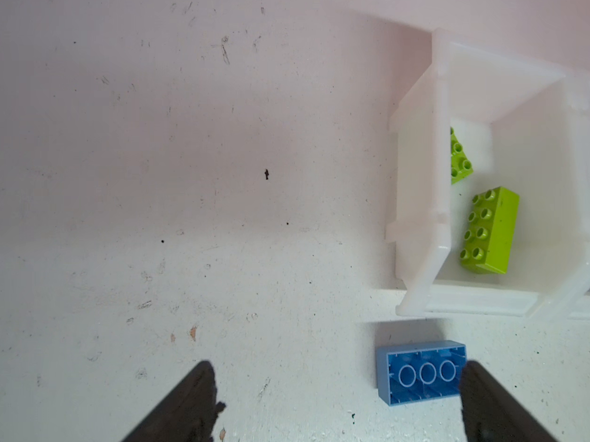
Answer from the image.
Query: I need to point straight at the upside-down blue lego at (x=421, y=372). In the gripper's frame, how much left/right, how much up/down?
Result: Right: 6.0 cm, down: 11.2 cm
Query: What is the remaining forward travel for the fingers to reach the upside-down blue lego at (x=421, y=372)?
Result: 8.6 cm
